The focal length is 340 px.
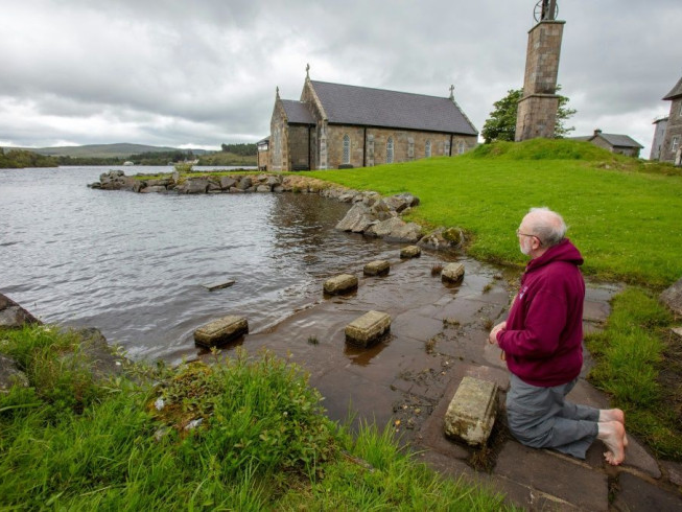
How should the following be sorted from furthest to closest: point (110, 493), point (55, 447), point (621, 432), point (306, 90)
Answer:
point (306, 90) → point (621, 432) → point (55, 447) → point (110, 493)

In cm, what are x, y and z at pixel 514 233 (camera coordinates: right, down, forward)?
(568, -74, 1108)

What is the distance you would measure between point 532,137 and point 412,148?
21.9 meters

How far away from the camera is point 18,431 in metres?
2.64

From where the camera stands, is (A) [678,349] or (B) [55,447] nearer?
(B) [55,447]

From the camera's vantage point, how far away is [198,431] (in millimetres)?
2739

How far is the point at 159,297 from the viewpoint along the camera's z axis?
26.8 feet

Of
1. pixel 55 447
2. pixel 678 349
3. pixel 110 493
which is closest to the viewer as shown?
pixel 110 493

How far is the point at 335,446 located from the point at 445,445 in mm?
1124

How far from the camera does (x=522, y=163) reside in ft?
79.7

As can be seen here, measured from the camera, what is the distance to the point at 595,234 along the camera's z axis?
1036cm

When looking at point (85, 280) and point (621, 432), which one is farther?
point (85, 280)

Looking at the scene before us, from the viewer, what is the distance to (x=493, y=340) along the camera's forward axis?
11.4 ft

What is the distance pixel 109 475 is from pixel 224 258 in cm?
958

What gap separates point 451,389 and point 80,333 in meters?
5.10

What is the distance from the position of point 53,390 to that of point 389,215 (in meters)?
13.8

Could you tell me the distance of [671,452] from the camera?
310cm

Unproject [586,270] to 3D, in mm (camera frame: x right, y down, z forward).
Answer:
(6093, 345, 8361)

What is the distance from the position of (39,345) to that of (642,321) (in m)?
8.55

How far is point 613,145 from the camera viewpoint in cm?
6300

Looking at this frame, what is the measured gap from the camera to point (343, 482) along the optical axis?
2.55 metres

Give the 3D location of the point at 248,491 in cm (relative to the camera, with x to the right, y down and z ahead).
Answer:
(-64, 163, 240)

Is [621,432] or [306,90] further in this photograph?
[306,90]
